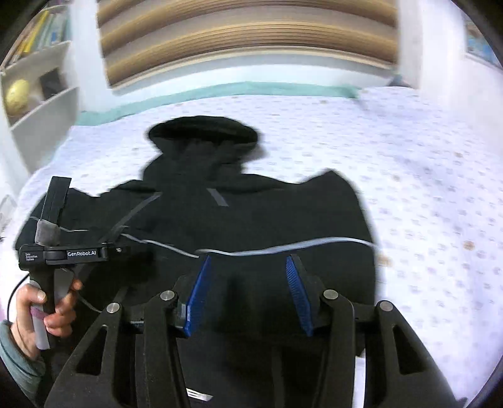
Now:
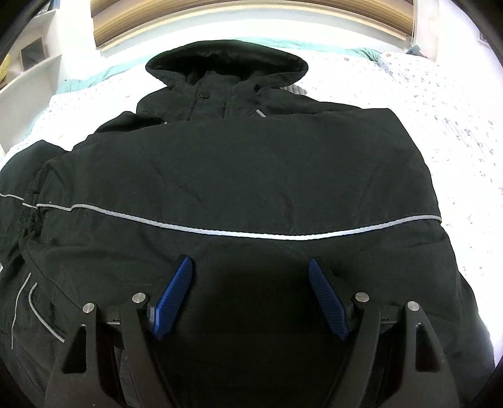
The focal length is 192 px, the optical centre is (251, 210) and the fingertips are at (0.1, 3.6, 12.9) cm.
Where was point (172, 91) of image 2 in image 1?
[164, 161]
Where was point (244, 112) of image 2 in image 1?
[207, 192]
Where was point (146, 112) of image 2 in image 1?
[144, 184]
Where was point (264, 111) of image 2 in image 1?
[220, 191]
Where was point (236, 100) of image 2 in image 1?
[205, 175]
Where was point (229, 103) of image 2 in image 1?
[200, 178]
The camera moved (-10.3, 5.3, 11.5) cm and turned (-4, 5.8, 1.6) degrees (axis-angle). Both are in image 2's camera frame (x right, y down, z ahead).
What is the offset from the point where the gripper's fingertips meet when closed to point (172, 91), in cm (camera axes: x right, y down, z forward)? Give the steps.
Match in image 1: (164, 161)
Lens distortion: too large to triangulate
Estimated depth ≈ 22.4 cm
Right of the camera ≈ -11.6 cm
Down from the camera ≈ -17.4 cm
From the fingertips = (right, down, depth) - fingertips = (-11.6, -17.4, 22.4) - (0.1, 3.6, 12.9) = (-11.7, -21.0, 9.5) cm
Between the fingers? no
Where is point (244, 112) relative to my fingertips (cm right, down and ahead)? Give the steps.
Match in image 1: (207, 192)
Lens distortion: too large to triangulate
Estimated depth ≈ 19.2 cm
Right of the camera ≈ -0.7 cm
Down from the camera ≈ -10.8 cm
From the fingertips = (right, down, depth) - fingertips = (-0.7, -10.8, 19.2) - (0.1, 3.6, 12.9) = (-0.8, -14.4, 6.3) cm
Between the fingers? no
